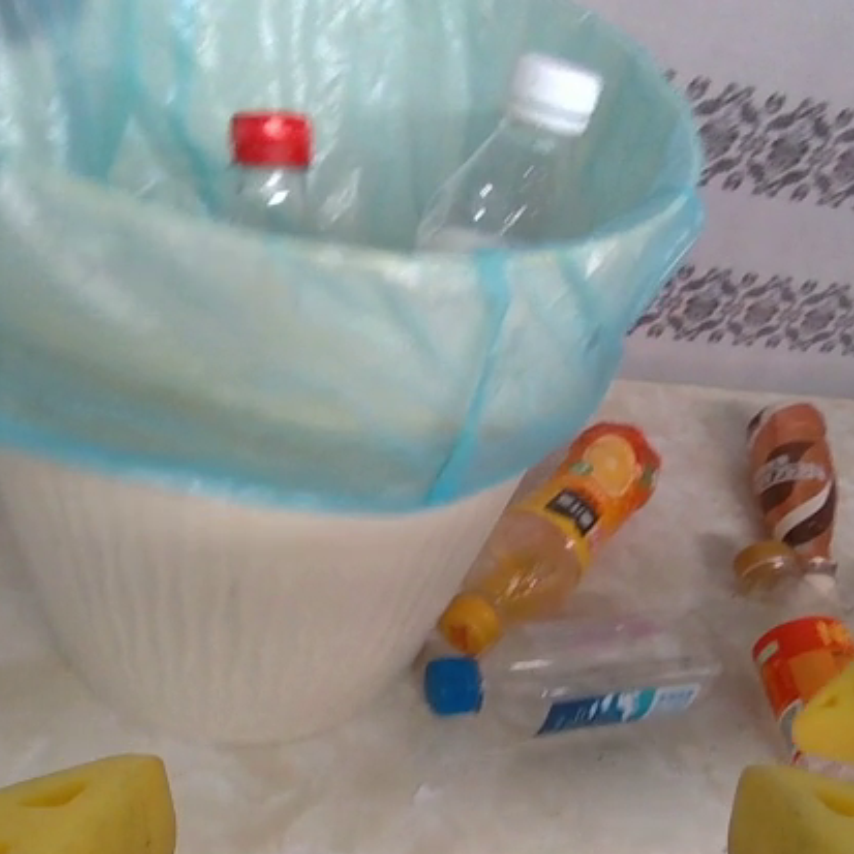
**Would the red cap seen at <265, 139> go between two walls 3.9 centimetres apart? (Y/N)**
Y

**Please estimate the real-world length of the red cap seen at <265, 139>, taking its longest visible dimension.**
2.9 centimetres

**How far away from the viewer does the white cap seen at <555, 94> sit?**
27.1 centimetres

